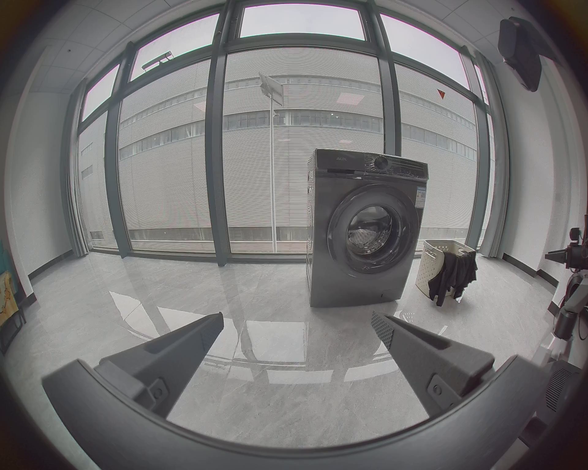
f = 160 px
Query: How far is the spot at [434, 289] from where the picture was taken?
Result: 76.4 centimetres
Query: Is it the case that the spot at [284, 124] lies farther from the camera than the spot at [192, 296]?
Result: Yes
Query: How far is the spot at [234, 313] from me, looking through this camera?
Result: 82.8 centimetres
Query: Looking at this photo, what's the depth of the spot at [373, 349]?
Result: 58.6 centimetres
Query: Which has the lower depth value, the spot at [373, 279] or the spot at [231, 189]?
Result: The spot at [373, 279]
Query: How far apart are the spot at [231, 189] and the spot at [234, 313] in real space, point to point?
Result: 98.6 centimetres
